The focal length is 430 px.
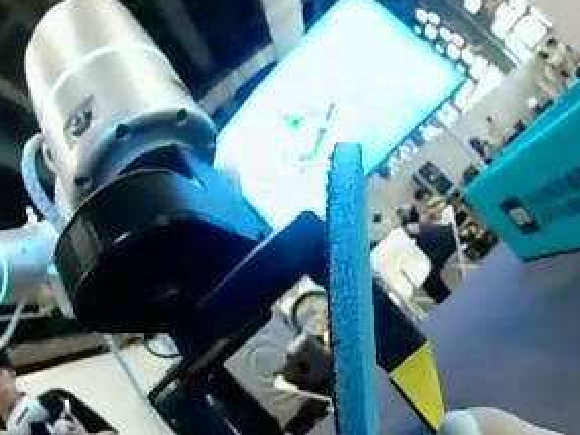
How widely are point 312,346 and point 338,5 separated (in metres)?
1.942

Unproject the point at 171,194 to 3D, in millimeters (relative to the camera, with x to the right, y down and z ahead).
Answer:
(-43, -9, 153)

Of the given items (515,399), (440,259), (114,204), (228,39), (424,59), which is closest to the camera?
(114,204)

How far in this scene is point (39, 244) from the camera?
1.782 ft

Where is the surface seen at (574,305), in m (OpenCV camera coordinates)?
(0.260, 0.075, 0.325)

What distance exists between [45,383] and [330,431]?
4323 millimetres

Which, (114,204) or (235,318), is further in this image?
(235,318)

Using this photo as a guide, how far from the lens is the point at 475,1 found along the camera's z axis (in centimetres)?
605.2

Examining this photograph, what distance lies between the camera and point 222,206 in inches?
7.42

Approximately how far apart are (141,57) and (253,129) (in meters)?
1.687

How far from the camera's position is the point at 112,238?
0.134m

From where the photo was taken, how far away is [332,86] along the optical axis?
1.730 m

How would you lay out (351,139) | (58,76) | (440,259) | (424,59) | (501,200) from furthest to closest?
(440,259) → (351,139) → (424,59) → (501,200) → (58,76)

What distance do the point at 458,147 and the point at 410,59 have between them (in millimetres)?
5107

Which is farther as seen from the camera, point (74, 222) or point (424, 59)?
point (424, 59)

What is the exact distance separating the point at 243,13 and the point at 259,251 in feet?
20.272

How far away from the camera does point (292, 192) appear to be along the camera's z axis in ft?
6.108

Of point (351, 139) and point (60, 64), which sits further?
point (351, 139)

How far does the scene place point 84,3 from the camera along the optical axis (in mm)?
270

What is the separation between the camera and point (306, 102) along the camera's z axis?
1784mm

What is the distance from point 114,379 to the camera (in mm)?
4580

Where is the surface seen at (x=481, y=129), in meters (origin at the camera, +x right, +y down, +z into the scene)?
(2.983, -1.507, 6.299)

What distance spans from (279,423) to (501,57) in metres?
6.504
